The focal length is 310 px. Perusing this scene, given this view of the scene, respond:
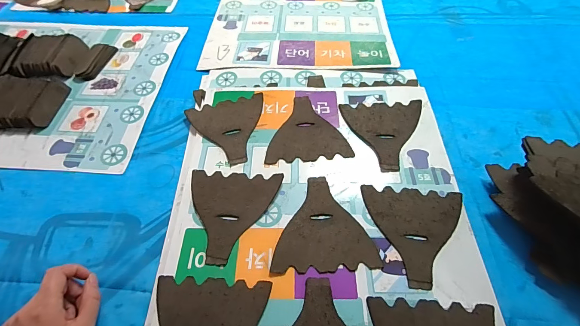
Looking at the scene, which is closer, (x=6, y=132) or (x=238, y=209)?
(x=238, y=209)

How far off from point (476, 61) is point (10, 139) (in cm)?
82.4

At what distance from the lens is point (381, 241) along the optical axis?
15.44 inches

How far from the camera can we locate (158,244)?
40.3 cm

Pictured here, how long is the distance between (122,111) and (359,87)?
41.4 cm

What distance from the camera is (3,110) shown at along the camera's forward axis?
1.682ft

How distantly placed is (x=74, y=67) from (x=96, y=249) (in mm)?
382

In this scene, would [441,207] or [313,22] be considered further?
[313,22]

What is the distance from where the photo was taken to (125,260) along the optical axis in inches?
15.44

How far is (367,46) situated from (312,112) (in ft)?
0.70

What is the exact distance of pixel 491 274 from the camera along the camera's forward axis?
1.214 feet

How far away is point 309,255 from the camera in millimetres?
382

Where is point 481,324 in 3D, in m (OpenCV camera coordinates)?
(0.207, 0.175, 0.335)

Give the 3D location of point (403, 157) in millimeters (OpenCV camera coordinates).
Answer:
(168, -9, 461)

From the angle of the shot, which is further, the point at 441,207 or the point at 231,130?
the point at 231,130

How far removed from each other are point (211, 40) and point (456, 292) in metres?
0.61

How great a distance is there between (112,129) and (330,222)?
38.7 cm

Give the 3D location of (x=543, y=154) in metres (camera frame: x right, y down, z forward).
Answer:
(0.311, -0.011, 0.380)

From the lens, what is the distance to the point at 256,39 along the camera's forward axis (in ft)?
2.10

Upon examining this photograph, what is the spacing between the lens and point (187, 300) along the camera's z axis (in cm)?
35.5

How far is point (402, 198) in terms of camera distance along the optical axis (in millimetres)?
424

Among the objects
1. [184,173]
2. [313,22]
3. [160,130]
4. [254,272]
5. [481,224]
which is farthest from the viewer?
[313,22]

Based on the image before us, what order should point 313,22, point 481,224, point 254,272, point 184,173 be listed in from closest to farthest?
point 254,272 < point 481,224 < point 184,173 < point 313,22
